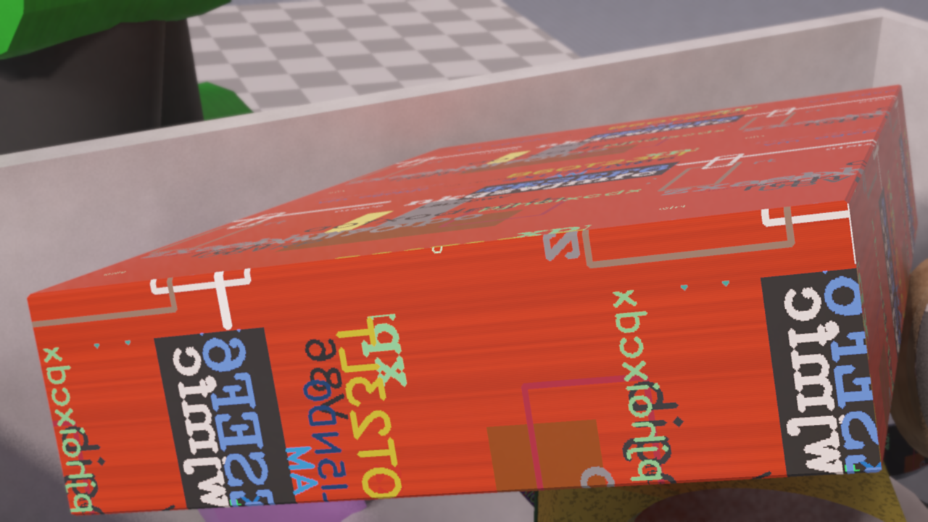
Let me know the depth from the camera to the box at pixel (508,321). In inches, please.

Roughly 12.7 inches

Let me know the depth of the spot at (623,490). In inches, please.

Roughly 16.6 inches

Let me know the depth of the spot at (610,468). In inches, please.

Roughly 12.6 inches

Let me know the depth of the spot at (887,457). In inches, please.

Roughly 26.2 inches

